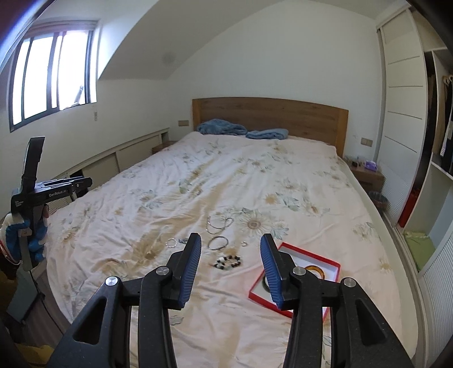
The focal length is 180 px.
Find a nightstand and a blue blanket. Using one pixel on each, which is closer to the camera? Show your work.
Nightstand: at (371, 180), depth ≈ 139.5 cm
Blue blanket: at (216, 125), depth ≈ 167.2 cm
Comparison: 139.5 < 167.2
Closer: nightstand
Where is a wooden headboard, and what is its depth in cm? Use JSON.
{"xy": [323, 123], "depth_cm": 161.7}
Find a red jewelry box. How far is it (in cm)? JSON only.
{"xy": [304, 258], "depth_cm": 48.3}
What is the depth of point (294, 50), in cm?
135.9
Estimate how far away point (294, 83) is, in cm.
155.8
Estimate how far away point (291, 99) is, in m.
1.660
